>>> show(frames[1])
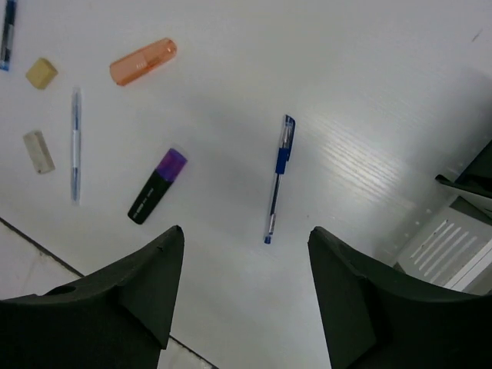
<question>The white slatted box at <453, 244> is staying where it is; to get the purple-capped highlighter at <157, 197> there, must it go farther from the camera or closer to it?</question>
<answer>closer</answer>
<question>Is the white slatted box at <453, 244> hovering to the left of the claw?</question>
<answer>no</answer>
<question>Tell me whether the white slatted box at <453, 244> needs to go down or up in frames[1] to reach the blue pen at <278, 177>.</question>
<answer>up</answer>
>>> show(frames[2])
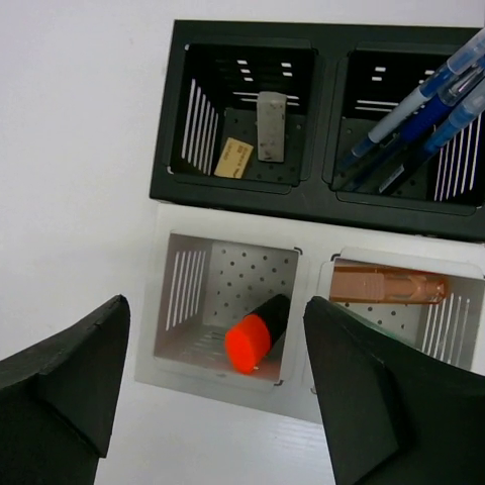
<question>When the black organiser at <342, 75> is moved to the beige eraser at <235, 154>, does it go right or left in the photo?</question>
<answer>left</answer>
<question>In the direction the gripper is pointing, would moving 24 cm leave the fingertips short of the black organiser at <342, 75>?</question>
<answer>no</answer>
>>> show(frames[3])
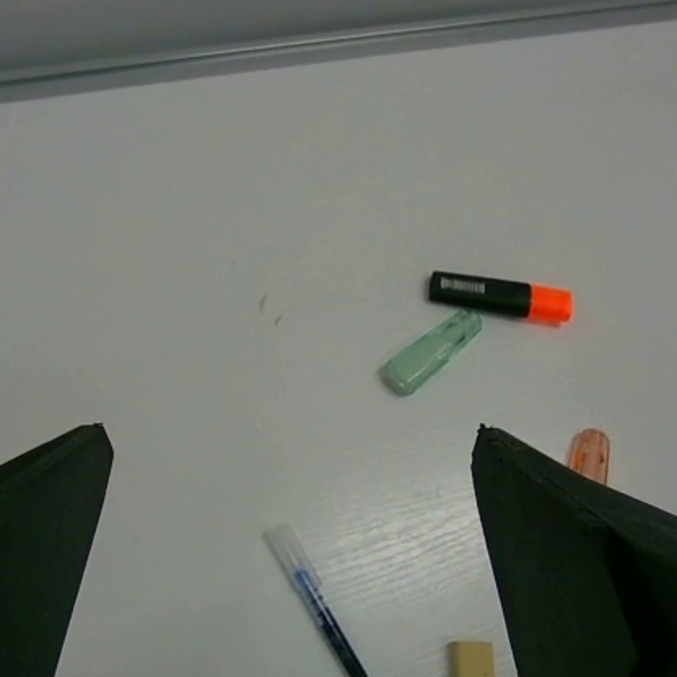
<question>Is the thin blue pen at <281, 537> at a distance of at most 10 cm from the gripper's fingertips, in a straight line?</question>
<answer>no</answer>
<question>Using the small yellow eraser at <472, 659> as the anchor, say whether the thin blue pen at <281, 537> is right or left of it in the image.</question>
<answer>left</answer>
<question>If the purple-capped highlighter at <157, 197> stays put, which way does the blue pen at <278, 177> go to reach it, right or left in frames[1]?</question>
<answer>left</answer>
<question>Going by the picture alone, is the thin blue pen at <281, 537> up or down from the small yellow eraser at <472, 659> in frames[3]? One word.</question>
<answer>up</answer>
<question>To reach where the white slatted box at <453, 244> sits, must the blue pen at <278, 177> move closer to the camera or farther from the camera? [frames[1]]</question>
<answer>closer</answer>
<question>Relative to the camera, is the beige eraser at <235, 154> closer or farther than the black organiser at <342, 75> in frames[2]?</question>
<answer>farther</answer>
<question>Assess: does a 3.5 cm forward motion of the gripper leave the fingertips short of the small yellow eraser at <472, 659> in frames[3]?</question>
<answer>no</answer>
